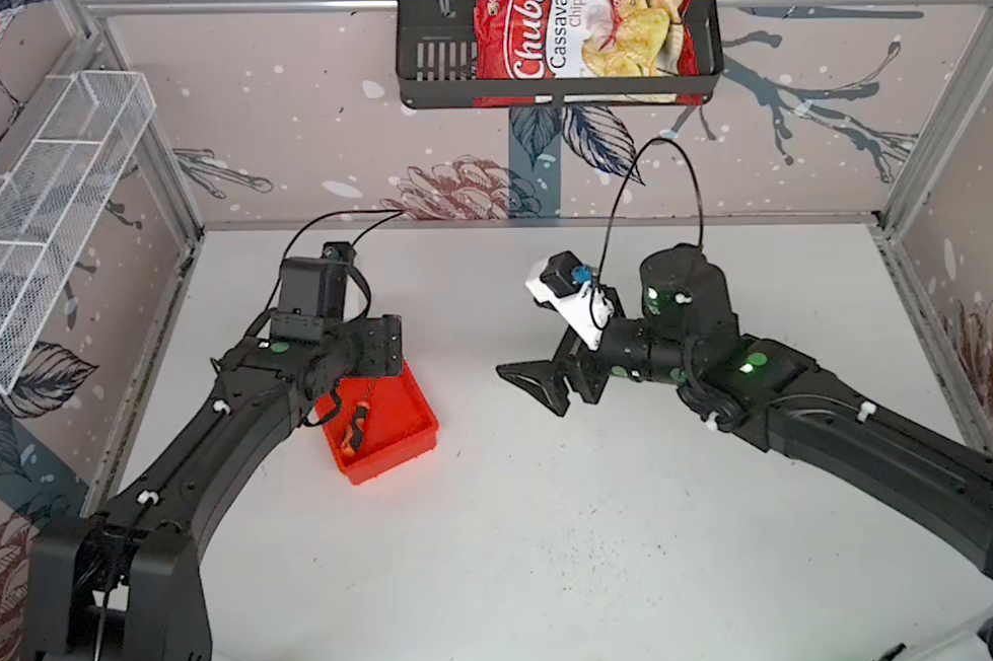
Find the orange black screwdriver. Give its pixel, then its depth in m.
(352, 442), 0.954 m
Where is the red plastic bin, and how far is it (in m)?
(396, 434), 0.945 m
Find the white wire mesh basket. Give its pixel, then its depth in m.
(40, 215), 0.815 m
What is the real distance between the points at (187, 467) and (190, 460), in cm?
0.6
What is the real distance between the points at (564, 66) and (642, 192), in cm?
39.1
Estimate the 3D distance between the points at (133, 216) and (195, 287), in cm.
13.9
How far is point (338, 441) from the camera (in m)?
0.937
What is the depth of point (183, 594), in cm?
43.6
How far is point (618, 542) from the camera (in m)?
0.892
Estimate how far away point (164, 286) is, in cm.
121.7
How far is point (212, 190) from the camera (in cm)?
122.5
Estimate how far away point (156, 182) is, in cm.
117.1
